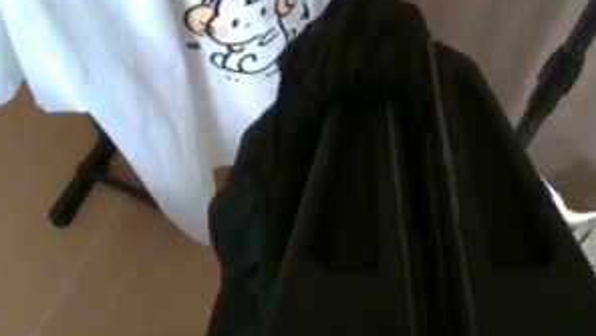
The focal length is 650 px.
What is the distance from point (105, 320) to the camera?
127.1 cm

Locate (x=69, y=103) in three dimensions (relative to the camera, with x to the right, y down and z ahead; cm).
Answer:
(-21.3, -6.2, 63.1)

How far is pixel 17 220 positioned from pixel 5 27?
2.924 ft

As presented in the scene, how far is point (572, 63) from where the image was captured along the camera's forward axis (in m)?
0.536

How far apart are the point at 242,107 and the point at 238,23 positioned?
15.8 cm

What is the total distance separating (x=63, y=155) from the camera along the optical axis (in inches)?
55.63

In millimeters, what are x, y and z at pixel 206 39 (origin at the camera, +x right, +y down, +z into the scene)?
(-98, -141, 709)

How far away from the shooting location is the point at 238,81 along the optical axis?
0.791 meters

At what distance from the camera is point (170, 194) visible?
861 mm

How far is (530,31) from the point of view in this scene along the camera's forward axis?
904 mm

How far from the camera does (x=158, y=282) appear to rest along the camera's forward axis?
4.267 feet

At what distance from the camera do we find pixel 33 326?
1268 mm

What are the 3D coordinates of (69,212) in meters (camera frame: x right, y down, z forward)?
(-0.444, 0.082, 1.339)

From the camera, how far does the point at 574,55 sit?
0.528 m
